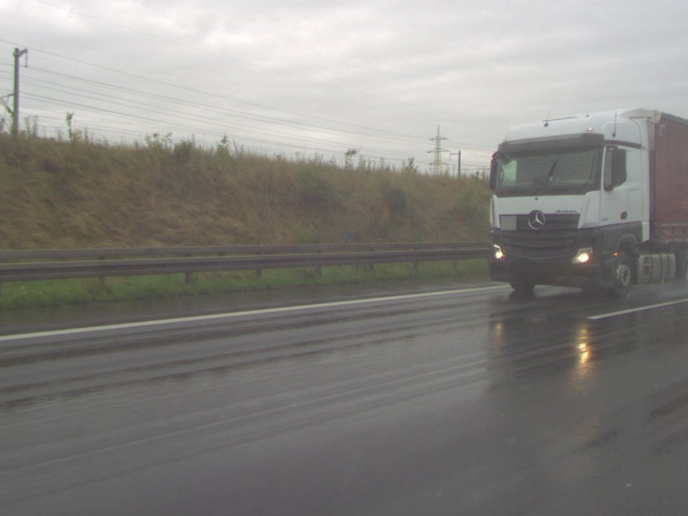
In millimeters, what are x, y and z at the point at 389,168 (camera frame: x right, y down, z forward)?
(2096, -4074, 31087)

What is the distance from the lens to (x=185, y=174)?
21.2 m

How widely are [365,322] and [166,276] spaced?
19.3 ft

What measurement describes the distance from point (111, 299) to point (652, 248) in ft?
38.0

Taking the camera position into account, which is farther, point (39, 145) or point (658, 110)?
point (39, 145)

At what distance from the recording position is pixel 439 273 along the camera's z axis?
19262 mm

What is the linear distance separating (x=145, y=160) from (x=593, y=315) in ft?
50.3

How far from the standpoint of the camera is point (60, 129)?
21.5 metres

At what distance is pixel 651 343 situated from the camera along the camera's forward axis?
27.7ft

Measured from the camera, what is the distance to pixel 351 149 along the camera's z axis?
96.6ft

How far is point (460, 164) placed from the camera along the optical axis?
35.5m

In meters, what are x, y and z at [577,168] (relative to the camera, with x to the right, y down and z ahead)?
(5.32, -1.99, 15.53)

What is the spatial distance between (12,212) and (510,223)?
1192 cm

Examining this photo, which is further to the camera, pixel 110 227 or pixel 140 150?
pixel 140 150

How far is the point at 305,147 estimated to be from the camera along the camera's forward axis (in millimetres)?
27525

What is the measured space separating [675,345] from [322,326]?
4.34 meters

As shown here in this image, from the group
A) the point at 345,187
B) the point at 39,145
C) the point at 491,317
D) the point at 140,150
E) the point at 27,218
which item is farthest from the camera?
the point at 345,187

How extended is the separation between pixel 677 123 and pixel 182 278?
1186cm

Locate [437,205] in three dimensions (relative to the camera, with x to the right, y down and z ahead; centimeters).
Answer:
(413, -227, 2962)

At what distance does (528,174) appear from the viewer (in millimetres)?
15791

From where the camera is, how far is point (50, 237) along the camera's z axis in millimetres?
15225

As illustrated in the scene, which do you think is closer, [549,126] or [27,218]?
[549,126]

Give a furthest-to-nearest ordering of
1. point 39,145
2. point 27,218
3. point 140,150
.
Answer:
point 140,150 > point 39,145 > point 27,218
